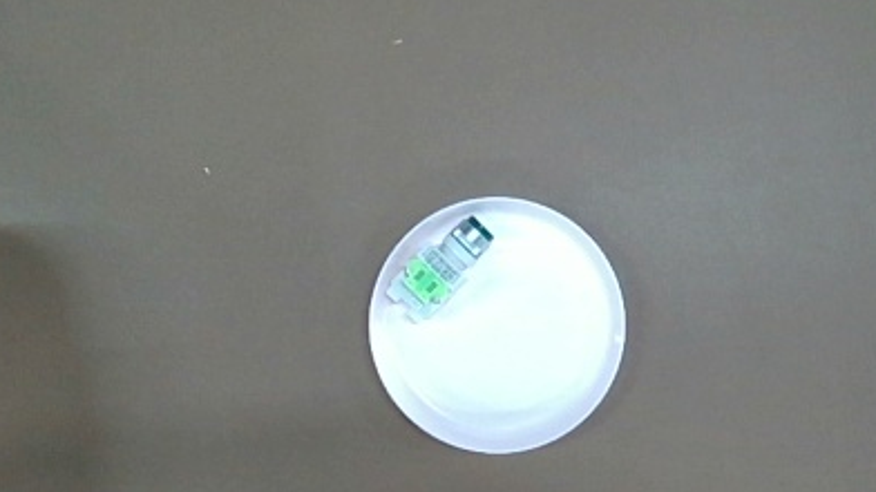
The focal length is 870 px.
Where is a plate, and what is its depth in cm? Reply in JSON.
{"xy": [510, 367], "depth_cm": 64.1}
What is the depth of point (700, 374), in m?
0.646
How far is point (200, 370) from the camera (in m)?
0.637
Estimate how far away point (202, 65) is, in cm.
62.2
